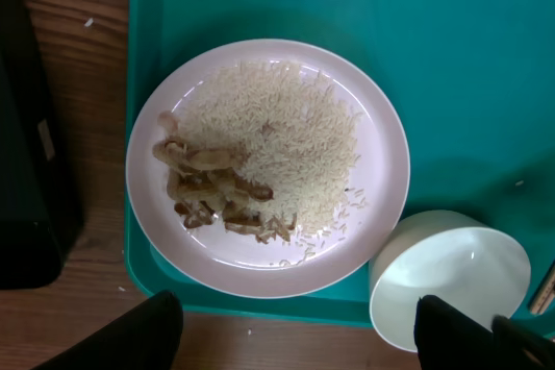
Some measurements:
Q1. Want the bowl at pixel (450, 259) closer to the image centre? Push it from which side, right or left?
(a) right
(b) left
A1. (a)

Q2. I want a half-size crop that includes the bowl at pixel (450, 259). Which half do I discard, right or left?
(a) right
(b) left
A2. (b)

Q3. Would the part of the teal tray at pixel (501, 74) be in the half of this photo touching the neighbouring image if the neighbour went on the right?
(a) no
(b) yes
A3. (b)

